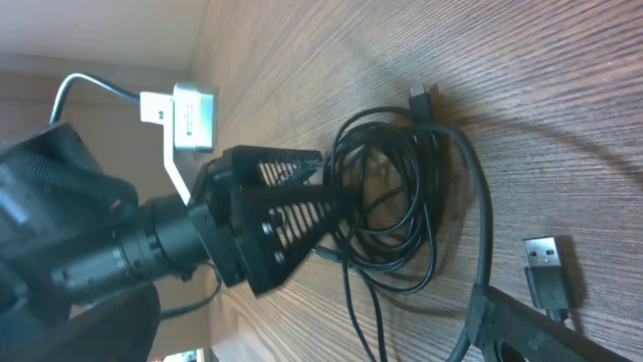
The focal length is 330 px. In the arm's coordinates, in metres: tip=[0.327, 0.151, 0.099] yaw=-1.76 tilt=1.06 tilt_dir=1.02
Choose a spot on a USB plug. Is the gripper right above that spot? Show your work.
USB plug: at (548, 274)
Going straight down, the gripper lands at: (520, 242)
Error right in the image: about 0.014 m
Error up in the image: about -0.010 m
Image right, in the arm's axes = (cos(yaw), sin(yaw)) = (cos(-1.76), sin(-1.76)) = (-0.188, -0.982)
Image up, in the arm's axes = (-sin(yaw), cos(yaw)) = (0.982, -0.188)
Move = error right * image right + error up * image up = 0.014 * (-0.188, -0.982) + (-0.010) * (0.982, -0.188) = (-0.012, -0.012) m
Target = tip + move = (0.327, 0.151) + (-0.012, -0.012) = (0.315, 0.139) m
Distance to move = sqrt((-0.012)^2 + (-0.012)^2) = 0.017 m
Lined up (within 0.02 m)? 0.017 < 0.02, so yes
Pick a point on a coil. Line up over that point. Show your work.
Coil: at (395, 201)
Going straight down, the gripper lands at: (520, 242)
Error right in the image: about -0.084 m
Error up in the image: about 0.006 m
Image right, in the arm's axes = (cos(yaw), sin(yaw)) = (cos(-1.76), sin(-1.76)) = (-0.188, -0.982)
Image up, in the arm's axes = (-sin(yaw), cos(yaw)) = (0.982, -0.188)
Move = error right * image right + error up * image up = -0.084 * (-0.188, -0.982) + 0.006 * (0.982, -0.188) = (0.022, 0.081) m
Target = tip + move = (0.327, 0.151) + (0.022, 0.081) = (0.349, 0.232) m
Distance to move = sqrt(0.022^2 + 0.081^2) = 0.084 m
Already lined up (within 0.02 m)? 0.084 >= 0.02, so no
